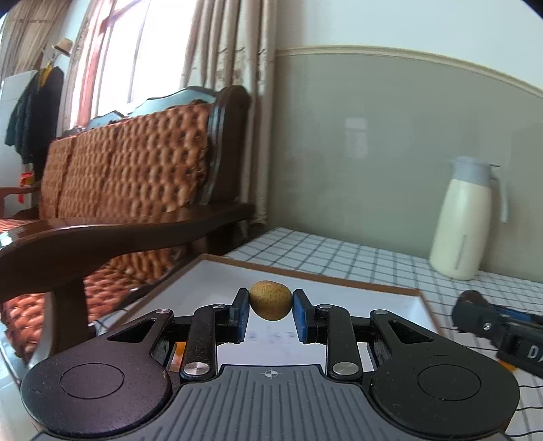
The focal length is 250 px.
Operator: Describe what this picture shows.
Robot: A black gripper is at a round golden-brown object in front of a white open box on a checked tabletop, with a pale jug at the right and a tufted brown sofa at the left.
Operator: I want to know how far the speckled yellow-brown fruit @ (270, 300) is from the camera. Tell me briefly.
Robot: Approximately 0.136 meters.
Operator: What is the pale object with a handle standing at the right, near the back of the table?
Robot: It looks like a pitcher or insulated jug.
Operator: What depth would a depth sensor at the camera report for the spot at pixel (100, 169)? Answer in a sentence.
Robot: I'd say 0.820 meters.
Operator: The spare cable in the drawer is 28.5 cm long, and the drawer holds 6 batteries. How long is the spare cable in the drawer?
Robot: The spare cable is 28.5 cm long.
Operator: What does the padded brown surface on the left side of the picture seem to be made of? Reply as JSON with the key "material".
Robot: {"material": "leather or imitation leather"}
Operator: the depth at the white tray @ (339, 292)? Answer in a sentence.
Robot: Its depth is about 0.340 meters.
